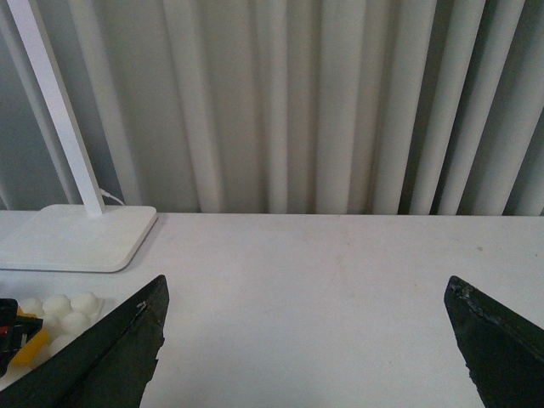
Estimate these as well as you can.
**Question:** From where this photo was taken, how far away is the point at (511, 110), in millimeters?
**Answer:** about 519 millimeters

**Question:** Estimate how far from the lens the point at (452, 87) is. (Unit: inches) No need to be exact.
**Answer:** about 20 inches

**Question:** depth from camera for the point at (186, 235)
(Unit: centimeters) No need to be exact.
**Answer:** about 56 centimeters

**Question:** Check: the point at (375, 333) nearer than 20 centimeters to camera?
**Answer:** no

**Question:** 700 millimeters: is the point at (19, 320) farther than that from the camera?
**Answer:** no

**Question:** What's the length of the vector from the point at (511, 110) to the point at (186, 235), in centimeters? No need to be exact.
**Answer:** about 55 centimeters

